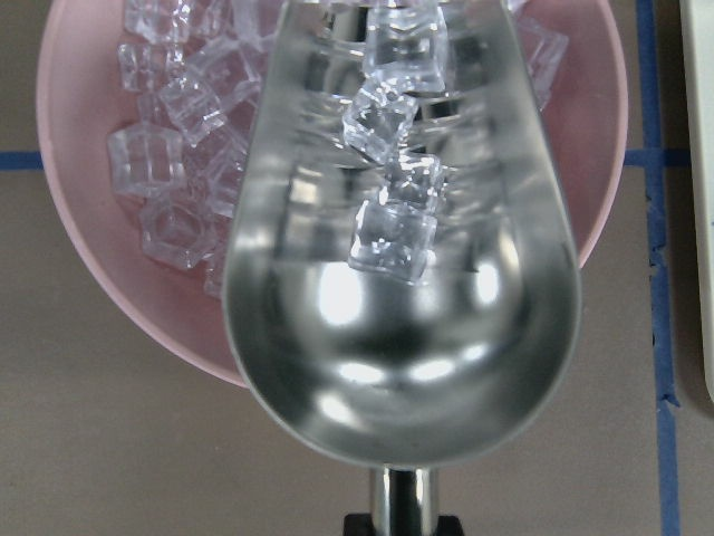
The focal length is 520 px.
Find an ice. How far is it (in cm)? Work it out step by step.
Position in the image: (145, 151)
Opposite edges: (143, 123), (150, 197)
Apparent size = √((150 - 143)² + (197 - 123)²) = 74 px
Real size ≈ 3.1 cm
Distance from the camera = focal length × real size / apparent size = 520 × 3.1 / 74 = 21.8 cm
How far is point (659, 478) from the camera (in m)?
0.272
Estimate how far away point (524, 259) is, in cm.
15.0
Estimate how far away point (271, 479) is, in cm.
26.5
